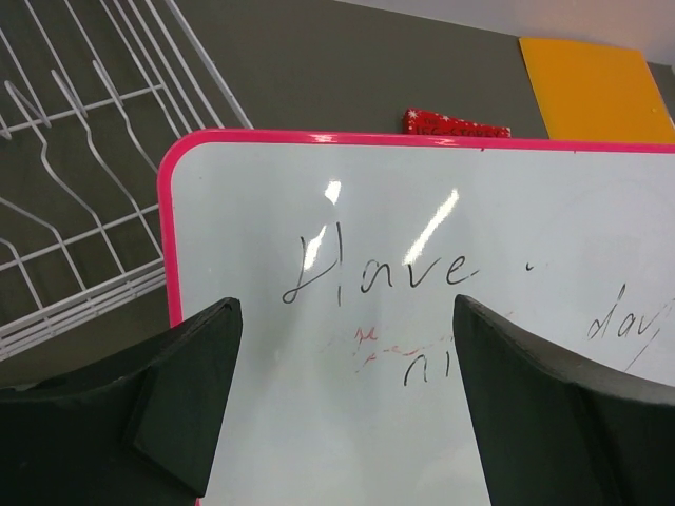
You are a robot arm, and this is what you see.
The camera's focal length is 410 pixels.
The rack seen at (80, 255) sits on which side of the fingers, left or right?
Left.

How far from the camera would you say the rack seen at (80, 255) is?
Around 33.3 cm.

